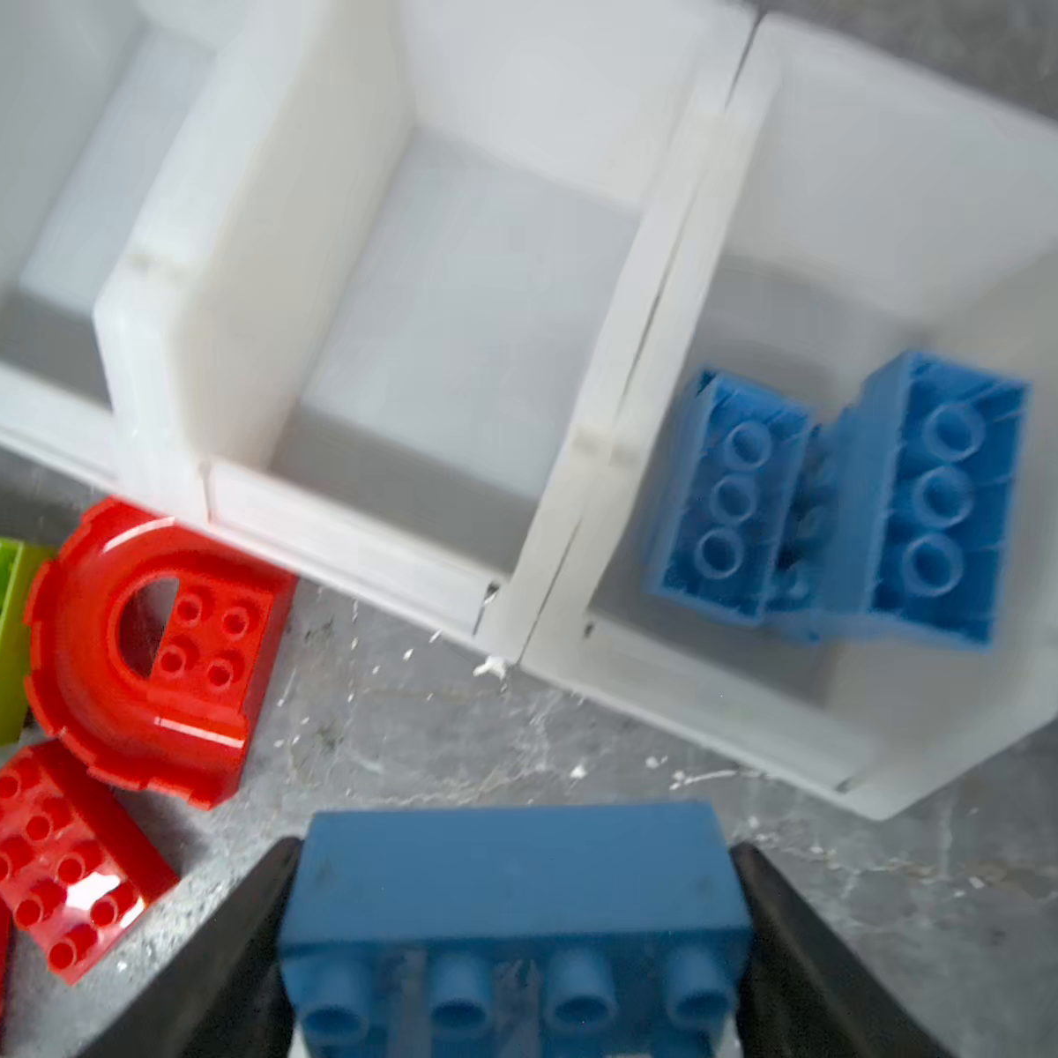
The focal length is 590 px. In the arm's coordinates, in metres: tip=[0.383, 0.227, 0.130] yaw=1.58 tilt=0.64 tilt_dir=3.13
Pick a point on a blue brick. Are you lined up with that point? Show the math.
Blue brick: at (514, 906)
Going straight down, the gripper lands at: (515, 867)
Error right in the image ~ 0.000 m
Error up in the image ~ 0.003 m
Image right, in the arm's axes = (cos(yaw), sin(yaw)) = (cos(1.58), sin(1.58)) = (-0.009, 1.000)
Image up, in the arm's axes = (-sin(yaw), cos(yaw)) = (-1.000, -0.009)
Move = error right * image right + error up * image up = 0.000 * (-0.009, 1.000) + 0.003 * (-1.000, -0.009) = (-0.003, 0.000) m
Target = tip + move = (0.383, 0.227) + (-0.003, 0.000) = (0.380, 0.227) m
Length of the move = sqrt((-0.003)**2 + 0.000**2) = 0.003 m
Lined up (within 0.02 m)? 0.003 < 0.02, so yes
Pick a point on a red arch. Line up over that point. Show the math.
Red arch: at (139, 642)
Going straight down, the gripper lands at: (515, 867)
Error right in the image ~ -0.129 m
Error up in the image ~ 0.033 m
Image right, in the arm's axes = (cos(yaw), sin(yaw)) = (cos(1.58), sin(1.58)) = (-0.009, 1.000)
Image up, in the arm's axes = (-sin(yaw), cos(yaw)) = (-1.000, -0.009)
Move = error right * image right + error up * image up = -0.129 * (-0.009, 1.000) + 0.033 * (-1.000, -0.009) = (-0.032, -0.129) m
Target = tip + move = (0.383, 0.227) + (-0.032, -0.129) = (0.351, 0.098) m
Length of the move = sqrt((-0.032)**2 + (-0.129)**2) = 0.133 m
Lined up before moving (within 0.02 m)? 0.133 >= 0.02, so no
